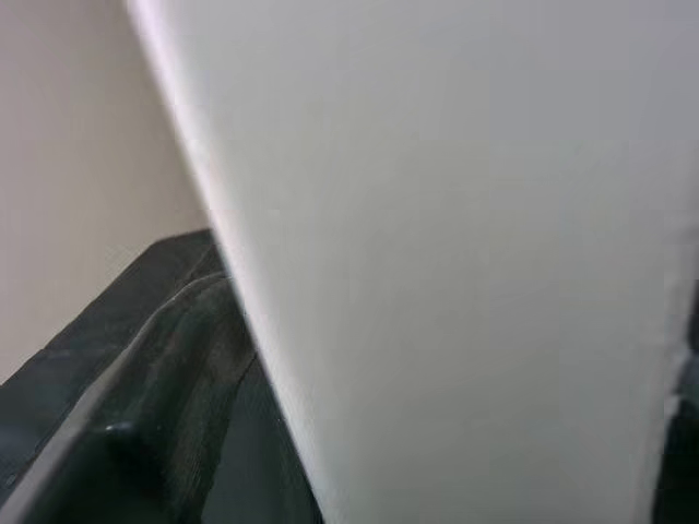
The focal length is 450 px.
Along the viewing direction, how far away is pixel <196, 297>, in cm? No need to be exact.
7 centimeters
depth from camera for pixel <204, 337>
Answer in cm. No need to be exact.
7 centimeters
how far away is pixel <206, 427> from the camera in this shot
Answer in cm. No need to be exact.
7 centimeters
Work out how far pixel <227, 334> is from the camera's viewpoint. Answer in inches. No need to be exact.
3 inches
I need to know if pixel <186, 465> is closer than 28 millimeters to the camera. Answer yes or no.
no
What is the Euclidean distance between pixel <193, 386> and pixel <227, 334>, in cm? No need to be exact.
1 centimeter
